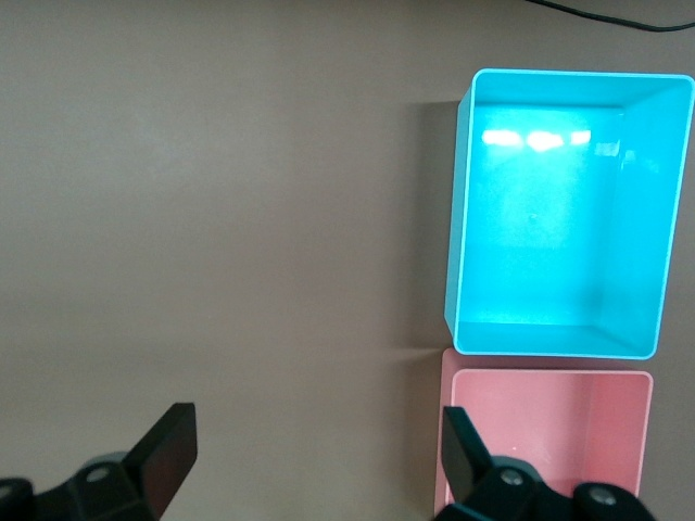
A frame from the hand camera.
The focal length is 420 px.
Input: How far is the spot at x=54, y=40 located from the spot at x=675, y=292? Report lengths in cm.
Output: 89.6 centimetres
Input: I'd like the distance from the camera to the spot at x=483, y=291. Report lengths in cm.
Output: 58.4 centimetres
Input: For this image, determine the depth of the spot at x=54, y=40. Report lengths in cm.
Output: 54.0 centimetres
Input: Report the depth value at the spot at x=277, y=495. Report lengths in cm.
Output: 62.5 centimetres
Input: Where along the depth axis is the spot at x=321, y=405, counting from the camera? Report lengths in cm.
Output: 60.5 centimetres
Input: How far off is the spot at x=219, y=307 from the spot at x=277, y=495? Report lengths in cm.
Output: 29.8 centimetres
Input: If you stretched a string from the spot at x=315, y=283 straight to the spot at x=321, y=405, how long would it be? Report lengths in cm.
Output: 17.8 centimetres
